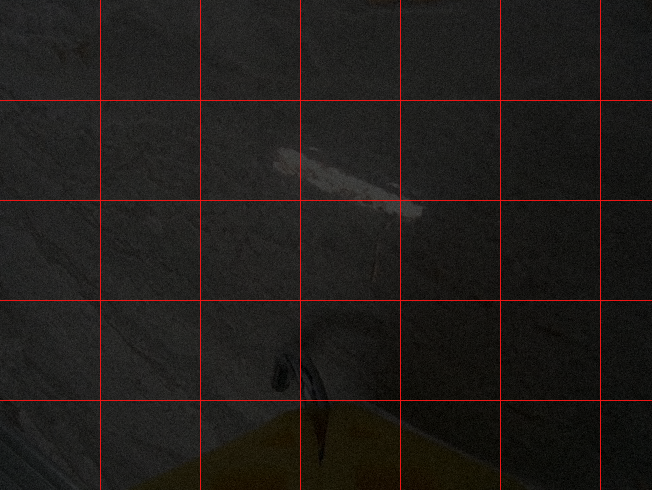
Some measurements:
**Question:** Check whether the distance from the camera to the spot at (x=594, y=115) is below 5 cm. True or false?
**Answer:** False

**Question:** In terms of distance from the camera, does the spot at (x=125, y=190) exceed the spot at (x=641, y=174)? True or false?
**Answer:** True

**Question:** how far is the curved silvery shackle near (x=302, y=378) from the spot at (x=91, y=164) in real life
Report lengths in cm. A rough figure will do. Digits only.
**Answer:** 7

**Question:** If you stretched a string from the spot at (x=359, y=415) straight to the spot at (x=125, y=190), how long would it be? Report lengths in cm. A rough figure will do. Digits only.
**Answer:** 7

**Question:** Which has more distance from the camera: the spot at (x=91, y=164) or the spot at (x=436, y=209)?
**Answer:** spot at (x=91, y=164)

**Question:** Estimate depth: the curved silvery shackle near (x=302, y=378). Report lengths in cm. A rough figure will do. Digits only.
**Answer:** 10

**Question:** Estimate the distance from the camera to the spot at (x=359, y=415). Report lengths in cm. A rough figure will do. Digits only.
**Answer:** 9

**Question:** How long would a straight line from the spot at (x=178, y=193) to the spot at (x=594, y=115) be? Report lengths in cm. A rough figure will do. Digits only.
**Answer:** 8

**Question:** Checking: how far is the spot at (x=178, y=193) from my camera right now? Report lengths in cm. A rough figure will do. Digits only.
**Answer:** 11

